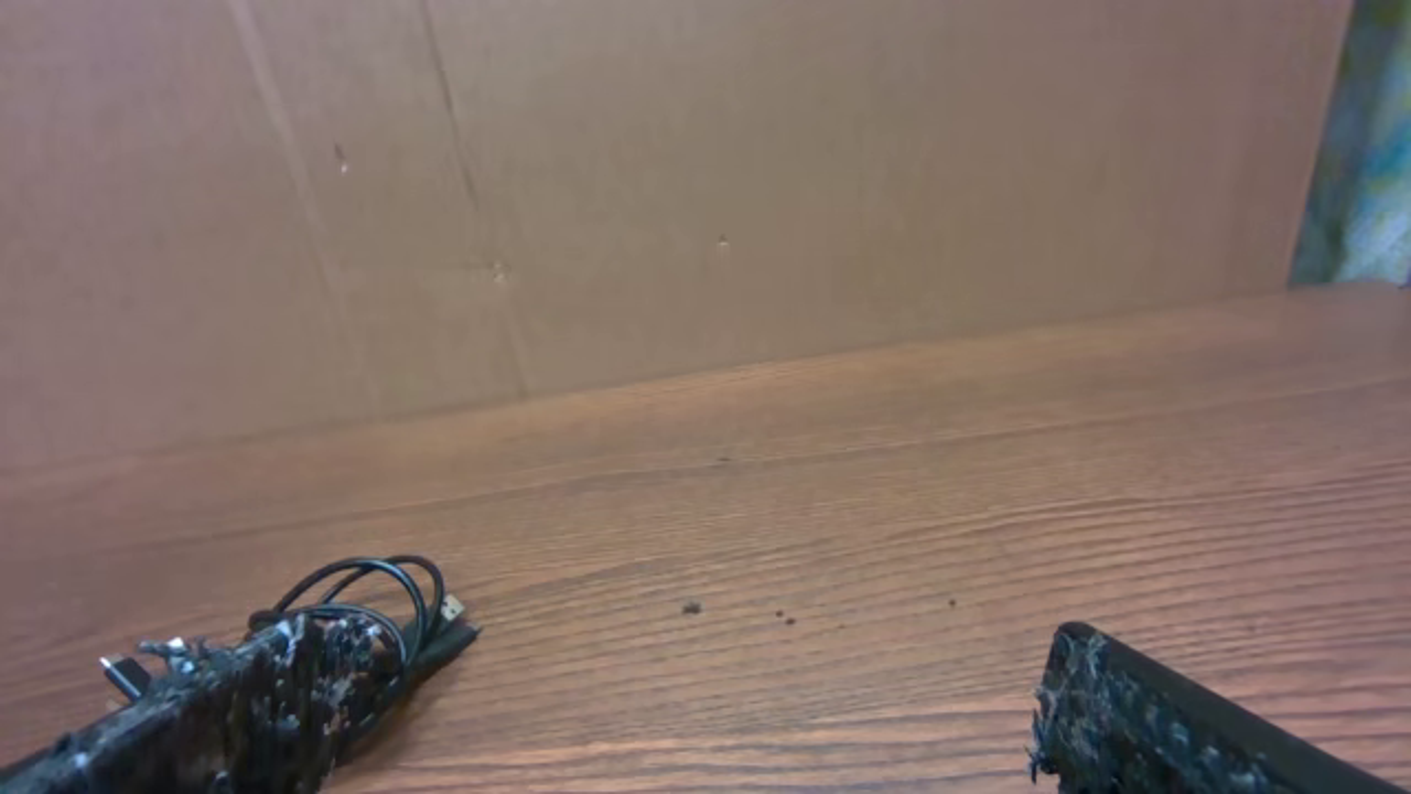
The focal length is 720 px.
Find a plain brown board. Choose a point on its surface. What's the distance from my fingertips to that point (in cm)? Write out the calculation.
Where the fingertips would meet: at (698, 656), depth ≈ 9.5 cm
Plain brown board: at (796, 177), depth ≈ 57.7 cm
Ahead = object depth - fingertip depth = 57.7 - 9.5 = 48.2 cm
Right of the fingertips ≈ 7.9 cm
Down from the fingertips ≈ -20.9 cm
Distance = sqrt(ahead^2 + right^2 + down^2) = sqrt(48.2^2 + 7.9^2 + (-20.9)^2) = 53.1 cm
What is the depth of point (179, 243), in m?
0.60
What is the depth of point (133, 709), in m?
0.07
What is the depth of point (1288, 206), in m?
0.59
